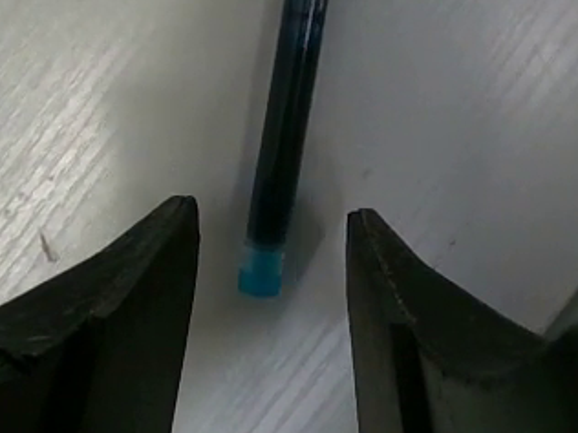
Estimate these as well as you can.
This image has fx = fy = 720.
Which lies at a shorter distance from the camera: the point at 156,139 or the point at 171,313?

point at 171,313

Which lies at a shorter distance from the camera: the point at 430,320 or the point at 328,83?

point at 430,320

Please report the distance between the lens and the point at 306,116. Use centimeters. Number only.

15.4

What's the z-distance of the point at 192,326 from the camera? Use centimeters. Number only.

17.0

What's the camera's distance to the point at 143,15? Use centimeters. Number only.

15.2

